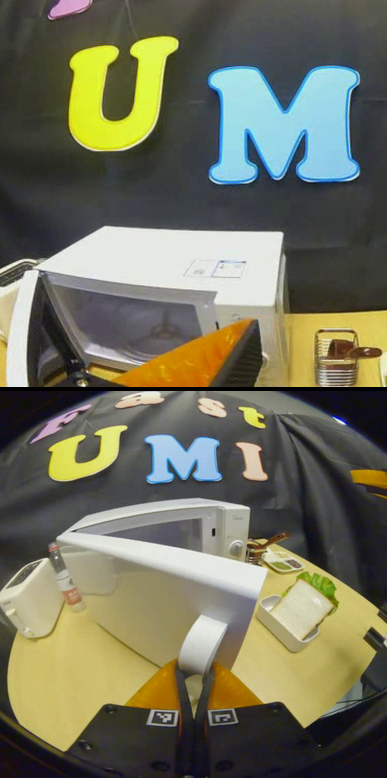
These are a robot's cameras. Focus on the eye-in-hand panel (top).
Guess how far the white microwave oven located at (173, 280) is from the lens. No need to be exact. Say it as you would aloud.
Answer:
forty-six centimetres
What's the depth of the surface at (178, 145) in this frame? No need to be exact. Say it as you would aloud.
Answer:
seventy-seven centimetres
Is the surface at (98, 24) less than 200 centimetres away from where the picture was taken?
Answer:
yes
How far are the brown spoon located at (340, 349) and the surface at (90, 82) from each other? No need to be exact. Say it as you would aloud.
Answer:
eighty-six centimetres
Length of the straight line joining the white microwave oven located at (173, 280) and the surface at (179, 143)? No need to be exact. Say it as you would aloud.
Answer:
forty centimetres
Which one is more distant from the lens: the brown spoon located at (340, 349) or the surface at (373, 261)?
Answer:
the surface at (373, 261)
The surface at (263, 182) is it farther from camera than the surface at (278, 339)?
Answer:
yes
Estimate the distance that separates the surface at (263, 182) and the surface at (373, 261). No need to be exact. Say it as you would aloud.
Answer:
thirty-three centimetres
